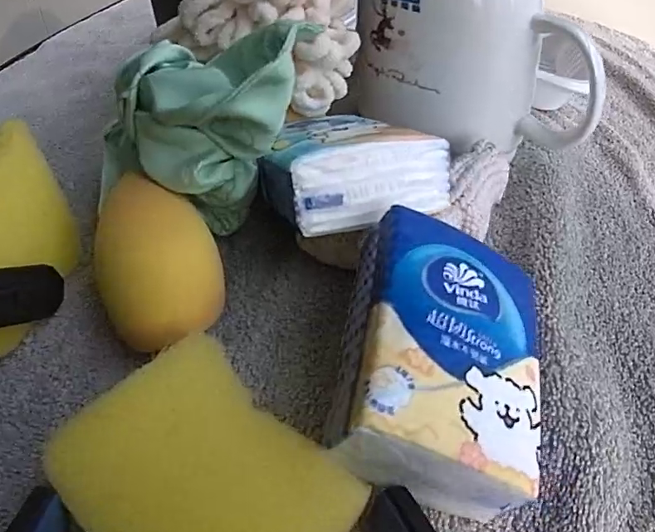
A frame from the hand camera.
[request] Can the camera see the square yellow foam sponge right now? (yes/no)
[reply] Yes
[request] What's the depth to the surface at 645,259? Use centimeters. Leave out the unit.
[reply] 19.9
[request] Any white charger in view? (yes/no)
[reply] No
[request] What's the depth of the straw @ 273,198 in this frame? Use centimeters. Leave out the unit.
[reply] No straw visible
